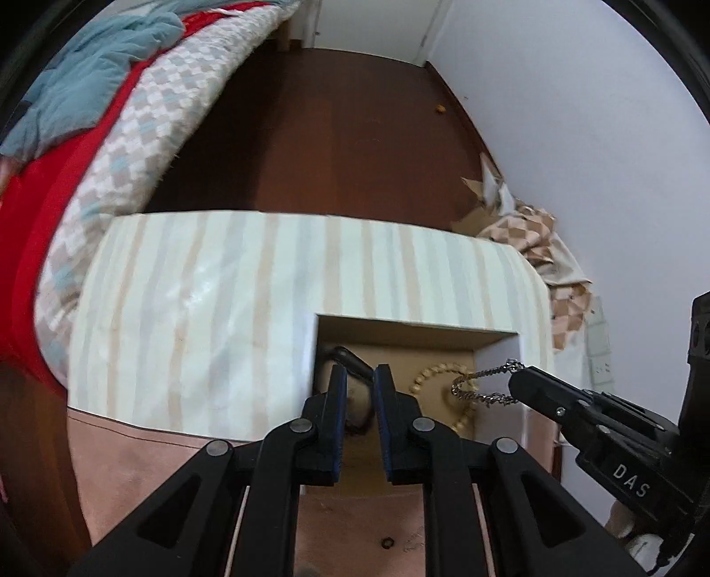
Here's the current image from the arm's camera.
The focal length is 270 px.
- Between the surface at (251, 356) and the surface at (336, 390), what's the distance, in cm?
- 14.2 centimetres
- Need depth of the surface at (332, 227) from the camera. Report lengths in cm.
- 28.0 centimetres
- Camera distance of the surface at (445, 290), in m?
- 0.285 metres
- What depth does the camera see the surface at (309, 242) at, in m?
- 0.269 metres
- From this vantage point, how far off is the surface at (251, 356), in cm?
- 22.1 centimetres
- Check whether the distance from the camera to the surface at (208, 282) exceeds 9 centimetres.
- Yes
